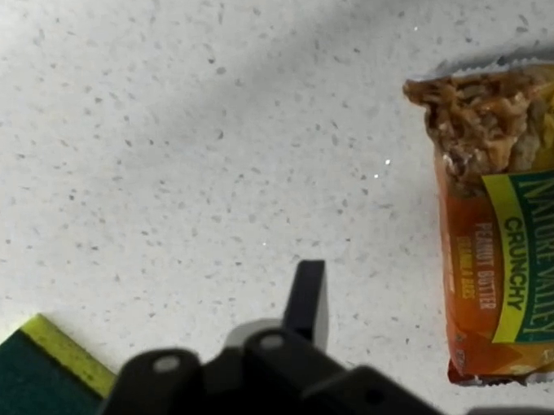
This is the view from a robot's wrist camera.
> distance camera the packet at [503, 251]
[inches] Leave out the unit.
7.0
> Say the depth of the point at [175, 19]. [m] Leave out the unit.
0.204
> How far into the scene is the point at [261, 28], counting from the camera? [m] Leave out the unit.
0.197
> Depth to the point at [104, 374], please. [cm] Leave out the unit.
29.6
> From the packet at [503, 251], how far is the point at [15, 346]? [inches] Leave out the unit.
8.5
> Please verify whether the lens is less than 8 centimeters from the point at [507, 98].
No.
